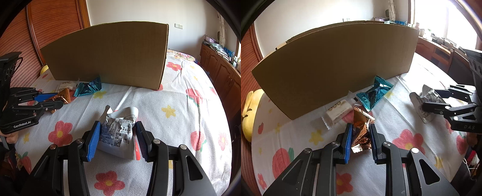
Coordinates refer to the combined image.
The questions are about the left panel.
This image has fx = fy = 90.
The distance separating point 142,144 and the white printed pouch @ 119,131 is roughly 0.028 m.
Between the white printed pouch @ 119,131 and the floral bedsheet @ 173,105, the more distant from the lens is the floral bedsheet.
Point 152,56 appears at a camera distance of 0.113 m.
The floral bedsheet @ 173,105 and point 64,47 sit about 0.222 m from each other.
